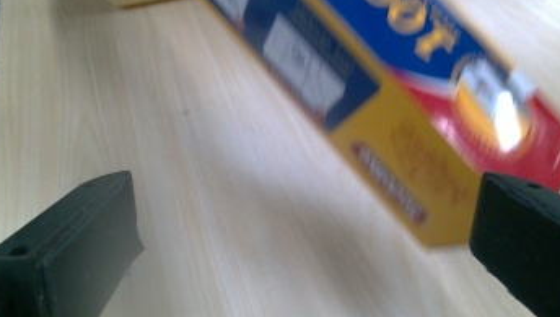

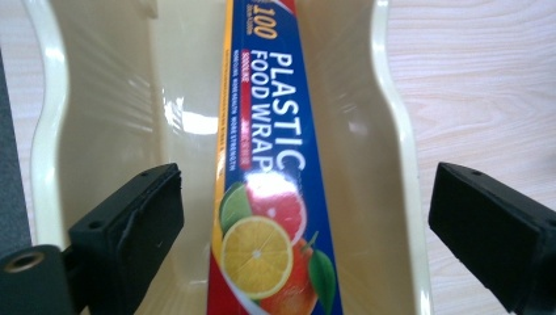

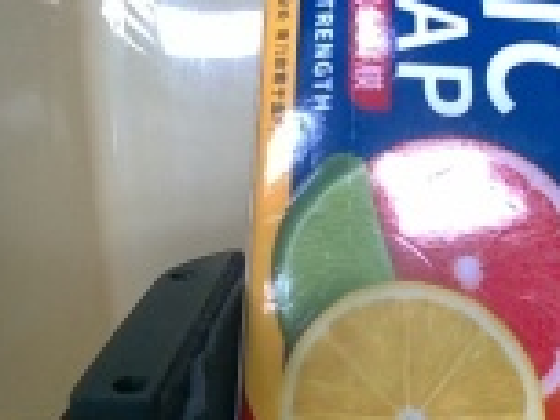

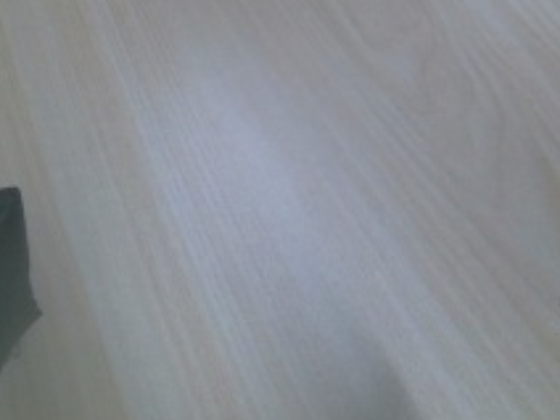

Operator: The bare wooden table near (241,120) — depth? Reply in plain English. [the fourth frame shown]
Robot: The distance from the camera to the bare wooden table near (241,120) comes out to 7.7 inches.
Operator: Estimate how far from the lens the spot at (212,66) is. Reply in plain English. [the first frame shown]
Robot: The spot at (212,66) sits 12.4 inches from the camera.
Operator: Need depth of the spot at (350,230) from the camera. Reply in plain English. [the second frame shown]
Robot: The camera depth at the spot at (350,230) is 7.5 inches.
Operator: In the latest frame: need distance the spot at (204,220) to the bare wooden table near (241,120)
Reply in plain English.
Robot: The straight-line distance between the spot at (204,220) and the bare wooden table near (241,120) is 1.5 inches.
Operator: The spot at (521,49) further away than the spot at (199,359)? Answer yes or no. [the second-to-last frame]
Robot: Yes
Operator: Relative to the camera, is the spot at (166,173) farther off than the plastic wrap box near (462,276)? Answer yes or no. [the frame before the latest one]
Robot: Yes
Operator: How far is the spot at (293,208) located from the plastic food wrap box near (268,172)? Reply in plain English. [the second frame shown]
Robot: The distance from the spot at (293,208) to the plastic food wrap box near (268,172) is 0.8 inches.
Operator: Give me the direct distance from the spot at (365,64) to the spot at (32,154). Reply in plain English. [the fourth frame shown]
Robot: The real-world distance between the spot at (365,64) and the spot at (32,154) is approximately 4.7 inches.
